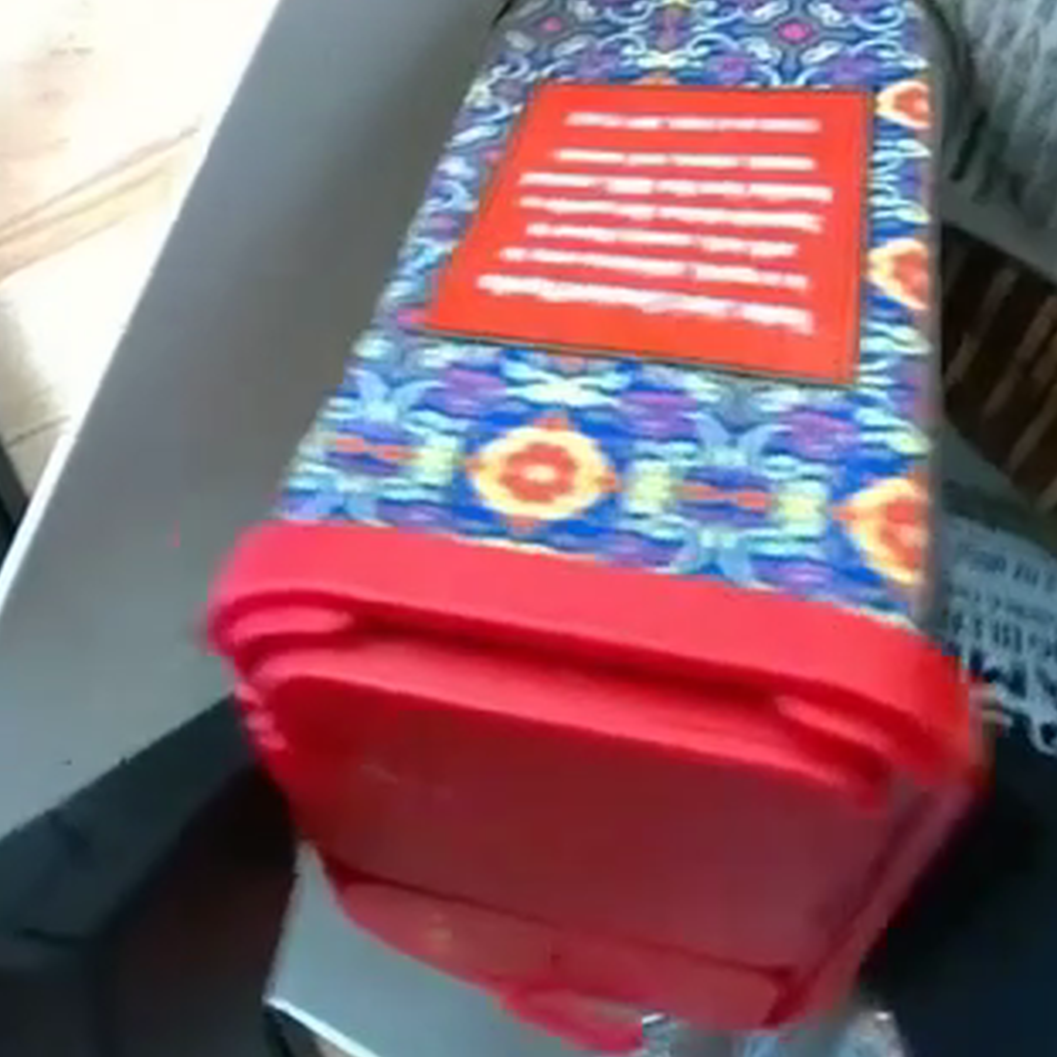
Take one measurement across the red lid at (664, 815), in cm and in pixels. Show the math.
Physical size ≈ 4.3 cm
Endpoints: (264, 749), (924, 859)
Size in the image = sqrt((924 - 264)^2 + (859 - 749)^2) = 669 px
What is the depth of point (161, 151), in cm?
17.9
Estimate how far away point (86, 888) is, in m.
0.064
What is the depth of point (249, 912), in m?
0.086
